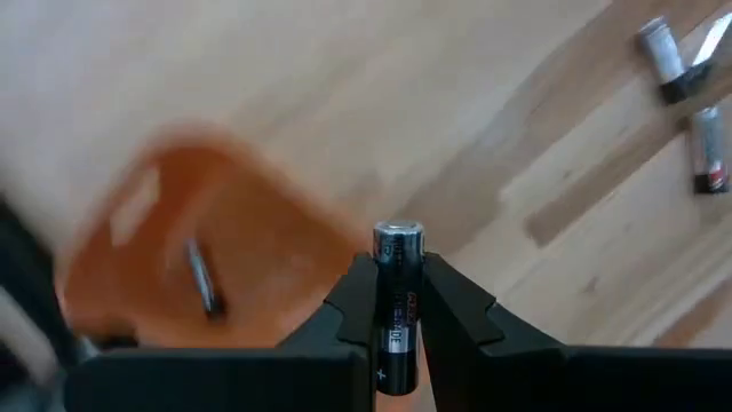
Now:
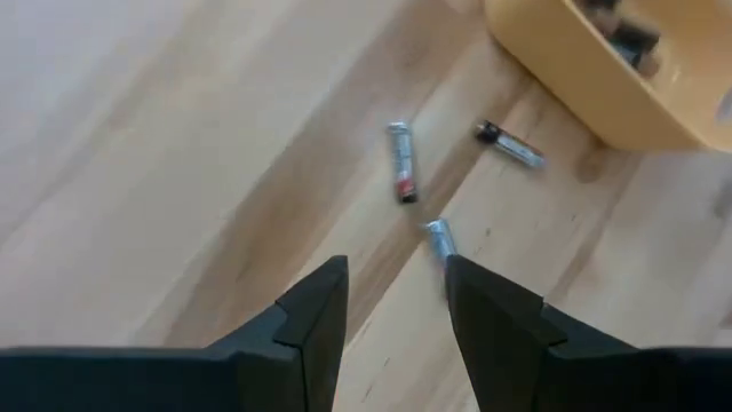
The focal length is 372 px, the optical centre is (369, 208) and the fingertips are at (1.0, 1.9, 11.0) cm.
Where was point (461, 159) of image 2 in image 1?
out of view
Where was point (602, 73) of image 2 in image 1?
out of view
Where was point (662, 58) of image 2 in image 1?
out of view
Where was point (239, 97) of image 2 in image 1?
out of view
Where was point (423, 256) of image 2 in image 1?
[681, 145]
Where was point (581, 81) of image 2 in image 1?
out of view
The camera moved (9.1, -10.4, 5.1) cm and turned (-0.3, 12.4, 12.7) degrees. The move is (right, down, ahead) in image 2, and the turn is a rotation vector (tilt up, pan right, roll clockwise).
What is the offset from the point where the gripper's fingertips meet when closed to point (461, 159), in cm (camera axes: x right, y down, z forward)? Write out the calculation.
In image 1: out of view, so can't triangulate
Depth by eye ≈ 21.3 cm
Right of the camera = (x - centre x) × depth / focal length = (461 - 369) × 21.3 / 372 = 5.3 cm
Down from the camera = (y - centre y) × depth / focal length = (159 - 208) × 21.3 / 372 = -2.8 cm
From the fingertips = (right, down, depth) - fingertips = (5.3, -2.8, 21.3) - (1.0, 1.9, 11.0) = (4.3, -4.7, 10.3) cm
Between the fingers? no
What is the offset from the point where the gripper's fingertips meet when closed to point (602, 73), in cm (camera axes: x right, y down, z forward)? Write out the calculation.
In image 1: out of view, so can't triangulate
Depth by eye ≈ 18.2 cm
Right of the camera ≈ 11.6 cm
Down from the camera ≈ -6.7 cm
From the fingertips = (right, down, depth) - fingertips = (11.6, -6.7, 18.2) - (1.0, 1.9, 11.0) = (10.6, -8.6, 7.2) cm
Between the fingers? no
